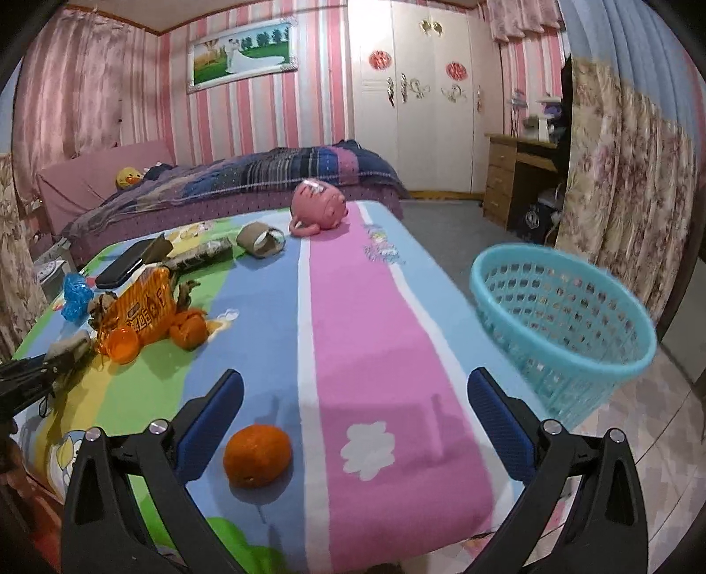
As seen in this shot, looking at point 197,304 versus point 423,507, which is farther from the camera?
point 197,304

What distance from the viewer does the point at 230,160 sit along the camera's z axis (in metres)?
2.114

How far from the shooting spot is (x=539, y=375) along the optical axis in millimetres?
173

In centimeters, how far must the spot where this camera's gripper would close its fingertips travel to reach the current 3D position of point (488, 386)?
6.4

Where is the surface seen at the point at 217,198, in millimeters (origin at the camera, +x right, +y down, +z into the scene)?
(-617, -414, 1068)

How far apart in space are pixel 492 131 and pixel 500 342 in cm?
291.5

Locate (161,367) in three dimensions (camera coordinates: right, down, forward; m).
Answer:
(-0.170, 0.069, 0.190)

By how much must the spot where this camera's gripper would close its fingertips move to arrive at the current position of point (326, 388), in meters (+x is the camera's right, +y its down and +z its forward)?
(-0.020, 0.031, 0.050)

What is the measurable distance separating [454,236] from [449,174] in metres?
1.115

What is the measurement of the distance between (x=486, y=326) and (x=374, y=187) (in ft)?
3.285

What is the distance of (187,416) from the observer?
0.231 ft

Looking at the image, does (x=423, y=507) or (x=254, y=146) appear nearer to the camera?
(x=423, y=507)

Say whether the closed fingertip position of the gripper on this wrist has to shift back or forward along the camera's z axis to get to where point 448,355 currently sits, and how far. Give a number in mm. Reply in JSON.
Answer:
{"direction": "forward", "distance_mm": 66}

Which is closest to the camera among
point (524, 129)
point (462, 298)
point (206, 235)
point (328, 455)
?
point (328, 455)

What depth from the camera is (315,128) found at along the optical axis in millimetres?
2631

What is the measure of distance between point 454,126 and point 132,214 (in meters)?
2.695

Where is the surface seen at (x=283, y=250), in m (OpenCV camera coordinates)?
(-0.100, -0.055, 0.373)

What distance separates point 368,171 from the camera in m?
1.088

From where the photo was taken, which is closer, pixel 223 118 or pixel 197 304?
pixel 197 304

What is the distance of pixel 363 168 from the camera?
109.2 cm

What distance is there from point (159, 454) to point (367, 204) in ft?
1.759

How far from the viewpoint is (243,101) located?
7.637ft

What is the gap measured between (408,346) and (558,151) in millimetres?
1542

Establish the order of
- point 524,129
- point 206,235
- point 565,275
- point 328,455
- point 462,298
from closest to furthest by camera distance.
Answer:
point 328,455 < point 462,298 < point 565,275 < point 206,235 < point 524,129

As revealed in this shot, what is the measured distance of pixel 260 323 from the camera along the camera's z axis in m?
0.241

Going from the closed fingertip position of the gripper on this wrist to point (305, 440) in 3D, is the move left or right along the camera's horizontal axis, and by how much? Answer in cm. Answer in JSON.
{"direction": "left", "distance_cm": 3.1}

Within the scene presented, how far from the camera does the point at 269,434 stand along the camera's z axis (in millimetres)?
132
